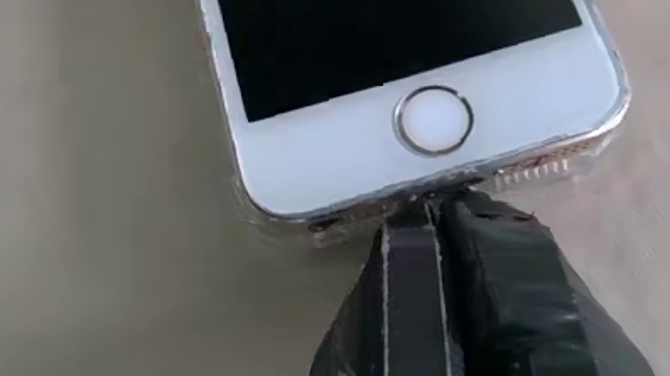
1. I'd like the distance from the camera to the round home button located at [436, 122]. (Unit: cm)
approx. 9 centimeters
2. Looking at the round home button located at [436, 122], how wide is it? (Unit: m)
approx. 0.01 meters
